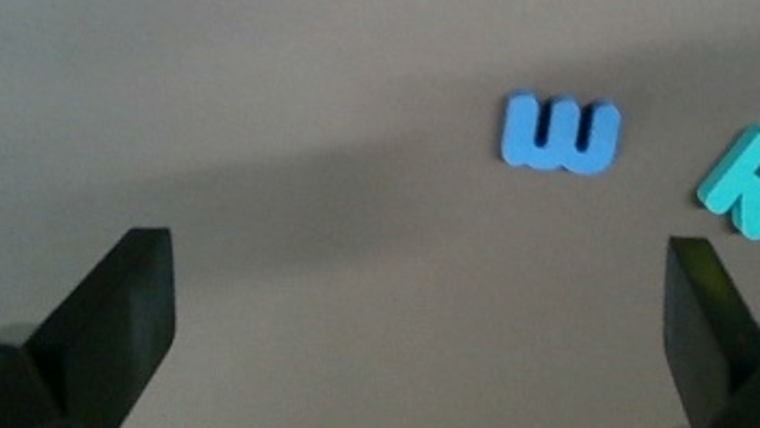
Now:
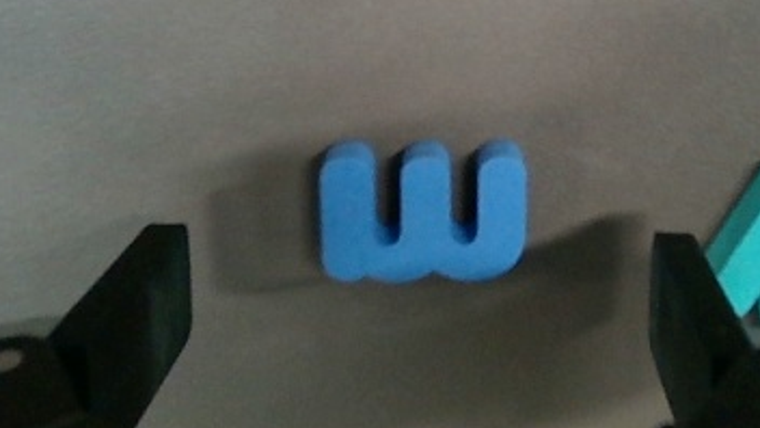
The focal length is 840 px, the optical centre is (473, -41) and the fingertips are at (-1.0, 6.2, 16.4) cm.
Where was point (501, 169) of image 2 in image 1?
[606, 115]
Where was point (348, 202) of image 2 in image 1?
[521, 122]
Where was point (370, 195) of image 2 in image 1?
[534, 119]
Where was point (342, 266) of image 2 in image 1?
[512, 157]
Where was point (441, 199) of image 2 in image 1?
[572, 127]
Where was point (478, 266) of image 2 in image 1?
[586, 166]
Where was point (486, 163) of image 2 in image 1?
[597, 110]
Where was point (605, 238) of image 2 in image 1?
[656, 158]
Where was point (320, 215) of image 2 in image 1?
[504, 127]
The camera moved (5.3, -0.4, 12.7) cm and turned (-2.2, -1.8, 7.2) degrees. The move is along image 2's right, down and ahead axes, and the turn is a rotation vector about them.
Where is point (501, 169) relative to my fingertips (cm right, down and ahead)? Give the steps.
Same point in image 1: (606, 115)
Lens distortion: small
With the camera's turn undone = (606, 115) rotated by (2.2, 1.8, -7.2) degrees = (649, 63)
Disparity in x = 649 - 501 = 148 px
Pixels from centre = 649 - 473 = 176 px
Depth = (focal length * move right - pixels from centre * move ahead) / disparity = (840 * 5.3 - 176 * 12.7) / 148 = (4452 - 2235.2) / 148 = 2216.8 / 148 = 15.0 cm
Right of the camera = (x - centre x) * depth / focal length = (501 - 473) * 15.0 / 840 = 0.5 cm
Down from the camera = (y - centre y) * depth / focal length = (169 - (-41)) * 15.0 / 840 = 3.8 cm
From the fingertips = (right, down, depth) - fingertips = (0.5, 3.8, 15.0) - (-1.0, 6.2, 16.4) = (1.5, -2.4, -1.4) cm
Is that point where the fingertips would close? no
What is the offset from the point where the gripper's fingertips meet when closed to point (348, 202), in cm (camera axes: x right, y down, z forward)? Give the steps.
Same point in image 1: (521, 122)
Lens distortion: small
With the camera's turn undone = (521, 122) rotated by (2.2, 1.8, -7.2) degrees = (565, 80)
Disparity in x = 565 - 348 = 217 px
Pixels from centre = 565 - 473 = 92 px
Depth = (focal length * move right - pixels from centre * move ahead) / disparity = (840 * 5.3 - 92 * 12.7) / 217 = (4452 - 1168.4) / 217 = 3283.6 / 217 = 15.1 cm
Right of the camera = (x - centre x) * depth / focal length = (348 - 473) * 15.1 / 840 = -2.2 cm
Down from the camera = (y - centre y) * depth / focal length = (202 - (-41)) * 15.1 / 840 = 4.4 cm
From the fingertips = (right, down, depth) - fingertips = (-2.2, 4.4, 15.1) - (-1.0, 6.2, 16.4) = (-1.2, -1.8, -1.3) cm
Is that point where the fingertips would close? no
